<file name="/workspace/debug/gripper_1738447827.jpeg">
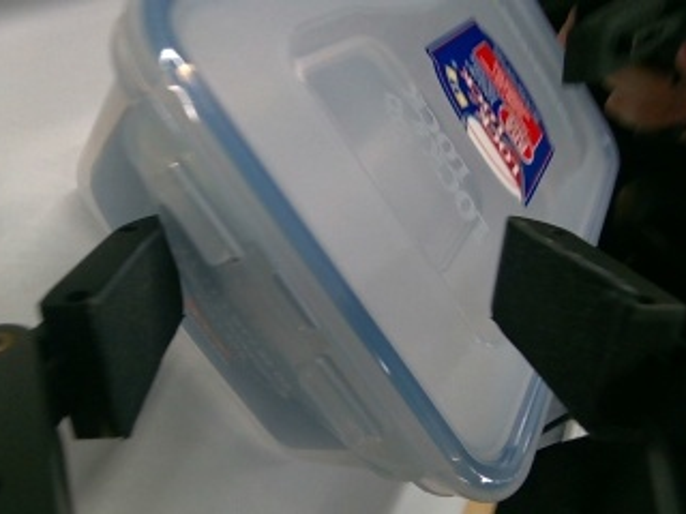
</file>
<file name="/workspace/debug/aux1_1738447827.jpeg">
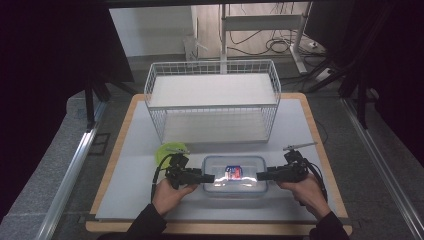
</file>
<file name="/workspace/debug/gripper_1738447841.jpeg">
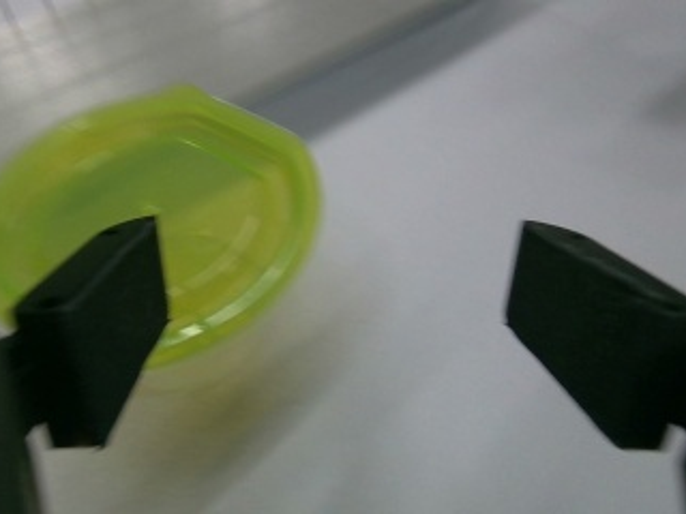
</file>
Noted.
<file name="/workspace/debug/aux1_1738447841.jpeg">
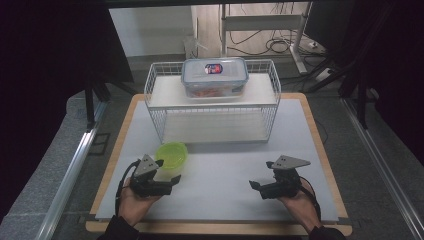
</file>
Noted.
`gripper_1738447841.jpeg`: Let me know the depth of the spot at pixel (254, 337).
The range from the camera to the spot at pixel (254, 337) is 182 mm.
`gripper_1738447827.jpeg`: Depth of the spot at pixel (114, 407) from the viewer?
The spot at pixel (114, 407) is at a depth of 70 mm.
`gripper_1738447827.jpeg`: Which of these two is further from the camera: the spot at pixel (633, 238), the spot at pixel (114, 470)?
Ranking the spot at pixel (633, 238) and the spot at pixel (114, 470) by depth, the farther comes out as the spot at pixel (633, 238).
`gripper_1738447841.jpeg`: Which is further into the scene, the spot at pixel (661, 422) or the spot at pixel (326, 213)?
Between the spot at pixel (661, 422) and the spot at pixel (326, 213), the one lying at greater depth is the spot at pixel (326, 213).
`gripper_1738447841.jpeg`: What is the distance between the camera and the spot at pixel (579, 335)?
The spot at pixel (579, 335) has a depth from the camera of 86 mm.
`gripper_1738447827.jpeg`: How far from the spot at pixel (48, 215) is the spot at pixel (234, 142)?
The real-world distance between the spot at pixel (234, 142) and the spot at pixel (48, 215) is approximately 77 mm.
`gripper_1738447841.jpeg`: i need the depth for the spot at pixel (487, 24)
The depth at the spot at pixel (487, 24) is 340 mm.
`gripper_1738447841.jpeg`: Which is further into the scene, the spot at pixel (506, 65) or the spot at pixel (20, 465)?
Out of the spot at pixel (506, 65) and the spot at pixel (20, 465), the one further from the camera is the spot at pixel (506, 65).
